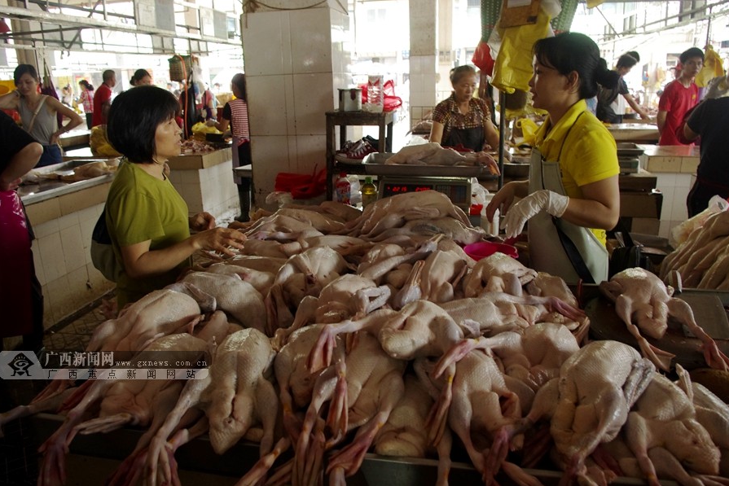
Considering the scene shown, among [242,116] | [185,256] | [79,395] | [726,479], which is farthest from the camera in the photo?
[242,116]

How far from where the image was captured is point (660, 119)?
7.03 meters

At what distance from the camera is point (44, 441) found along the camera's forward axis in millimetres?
1462

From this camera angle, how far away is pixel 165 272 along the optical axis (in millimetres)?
2316

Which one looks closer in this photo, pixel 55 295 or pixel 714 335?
pixel 714 335

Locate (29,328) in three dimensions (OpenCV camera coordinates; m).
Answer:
(-2.31, 0.59, 3.62)

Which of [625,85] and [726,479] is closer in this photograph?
[726,479]

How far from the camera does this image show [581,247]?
8.17ft

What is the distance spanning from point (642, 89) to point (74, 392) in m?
20.3

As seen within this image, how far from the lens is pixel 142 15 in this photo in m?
6.82

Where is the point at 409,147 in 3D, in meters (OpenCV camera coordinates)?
(0.30, -0.64, 3.54)

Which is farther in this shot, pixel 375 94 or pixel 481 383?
pixel 375 94

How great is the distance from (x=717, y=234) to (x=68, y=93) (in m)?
16.1

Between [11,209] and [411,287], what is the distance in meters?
2.91

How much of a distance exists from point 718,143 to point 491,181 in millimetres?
1811

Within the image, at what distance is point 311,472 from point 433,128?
14.7 ft

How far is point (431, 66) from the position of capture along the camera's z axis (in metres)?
11.4

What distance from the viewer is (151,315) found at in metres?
1.69

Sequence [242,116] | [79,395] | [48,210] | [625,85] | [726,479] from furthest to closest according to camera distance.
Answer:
[625,85], [242,116], [48,210], [79,395], [726,479]

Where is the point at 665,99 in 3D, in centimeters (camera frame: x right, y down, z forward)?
(395, -189, 691)

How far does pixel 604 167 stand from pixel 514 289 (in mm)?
847

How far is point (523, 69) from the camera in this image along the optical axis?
302 cm

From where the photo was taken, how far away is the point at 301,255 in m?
2.16
